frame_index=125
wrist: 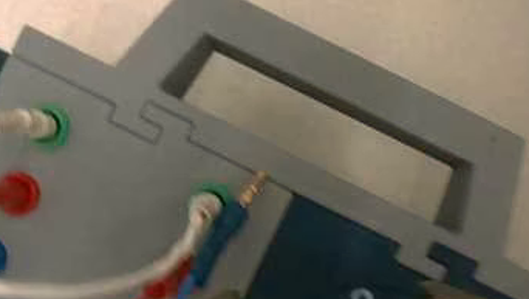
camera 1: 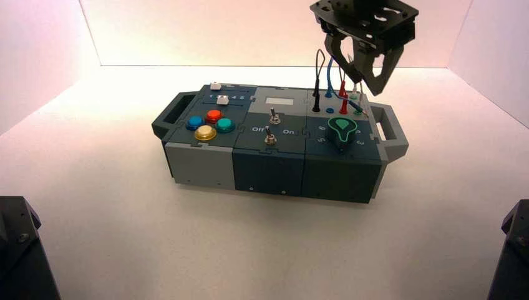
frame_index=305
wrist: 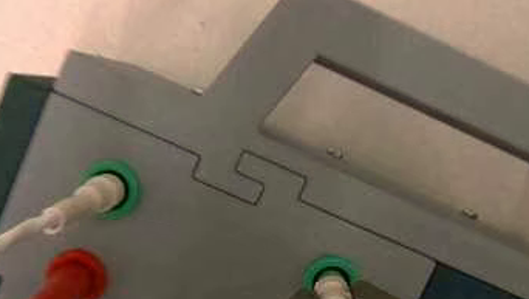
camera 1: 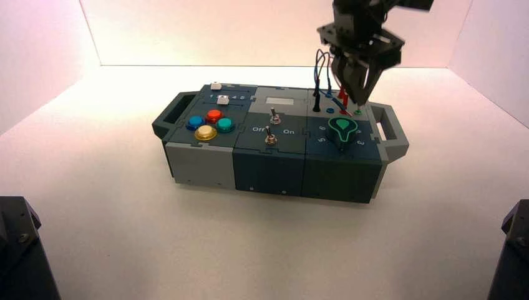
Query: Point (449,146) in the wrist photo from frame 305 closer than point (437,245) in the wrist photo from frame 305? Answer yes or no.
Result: No
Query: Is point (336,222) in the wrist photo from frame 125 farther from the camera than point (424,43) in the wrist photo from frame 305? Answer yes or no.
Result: Yes
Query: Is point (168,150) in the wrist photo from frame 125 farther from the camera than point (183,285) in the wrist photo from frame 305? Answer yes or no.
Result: Yes
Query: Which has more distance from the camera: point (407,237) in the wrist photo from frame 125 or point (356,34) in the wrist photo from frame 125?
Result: Point (356,34) in the wrist photo from frame 125
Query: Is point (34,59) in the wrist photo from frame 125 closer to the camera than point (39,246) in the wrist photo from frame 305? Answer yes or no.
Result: No
